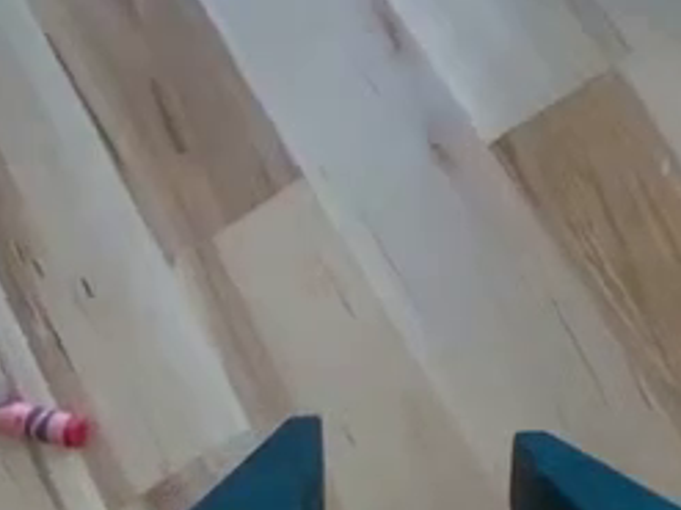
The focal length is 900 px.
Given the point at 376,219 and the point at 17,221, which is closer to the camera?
the point at 376,219

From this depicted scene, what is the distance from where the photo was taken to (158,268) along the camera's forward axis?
0.242 meters

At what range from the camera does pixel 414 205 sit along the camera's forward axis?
23.2 cm

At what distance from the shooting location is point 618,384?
21.0cm

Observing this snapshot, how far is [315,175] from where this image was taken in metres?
0.240

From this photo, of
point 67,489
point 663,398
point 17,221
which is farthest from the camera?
point 17,221

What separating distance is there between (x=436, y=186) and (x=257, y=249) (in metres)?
0.050

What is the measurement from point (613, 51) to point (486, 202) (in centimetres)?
5.1

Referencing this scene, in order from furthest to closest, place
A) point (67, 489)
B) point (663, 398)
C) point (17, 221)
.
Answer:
point (17, 221), point (67, 489), point (663, 398)

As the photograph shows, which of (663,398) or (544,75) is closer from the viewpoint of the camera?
(663,398)

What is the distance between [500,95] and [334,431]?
9.7 centimetres

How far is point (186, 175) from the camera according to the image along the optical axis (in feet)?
0.811

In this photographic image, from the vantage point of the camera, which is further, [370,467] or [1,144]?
[1,144]

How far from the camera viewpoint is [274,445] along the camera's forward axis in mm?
95

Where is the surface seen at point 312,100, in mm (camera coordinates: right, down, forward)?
(-7, -41, 245)

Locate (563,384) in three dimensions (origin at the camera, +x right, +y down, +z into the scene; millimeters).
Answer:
(54, 31, 213)

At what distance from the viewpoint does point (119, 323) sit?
9.45 inches

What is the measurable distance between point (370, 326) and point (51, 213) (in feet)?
0.319

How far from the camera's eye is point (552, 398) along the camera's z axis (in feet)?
0.698

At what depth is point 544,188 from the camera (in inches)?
8.91

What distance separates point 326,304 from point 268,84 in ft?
0.212

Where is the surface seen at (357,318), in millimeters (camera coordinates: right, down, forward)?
(4, 16, 227)
